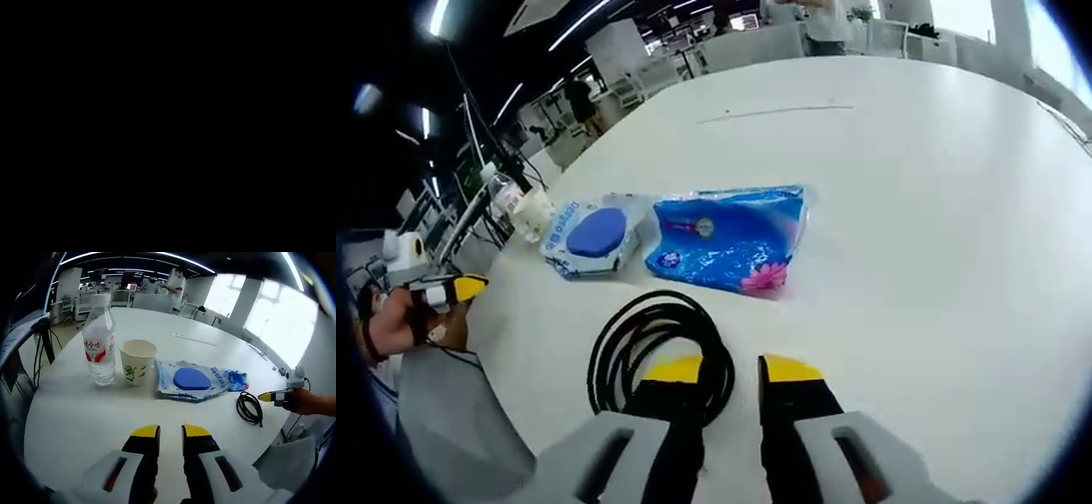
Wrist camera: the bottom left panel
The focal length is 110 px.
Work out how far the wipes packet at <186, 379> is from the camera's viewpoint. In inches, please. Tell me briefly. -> The distance between the lens and the wipes packet at <186, 379> is 11.0 in.
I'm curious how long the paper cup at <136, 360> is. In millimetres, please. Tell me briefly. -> Judging from the image, the paper cup at <136, 360> is about 92 mm long.
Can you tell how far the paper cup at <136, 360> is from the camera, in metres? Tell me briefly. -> The paper cup at <136, 360> appears at a camera distance of 0.183 m.
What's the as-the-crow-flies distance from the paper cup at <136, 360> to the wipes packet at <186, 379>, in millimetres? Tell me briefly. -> Straight-line distance, the paper cup at <136, 360> to the wipes packet at <186, 379>: 140 mm.
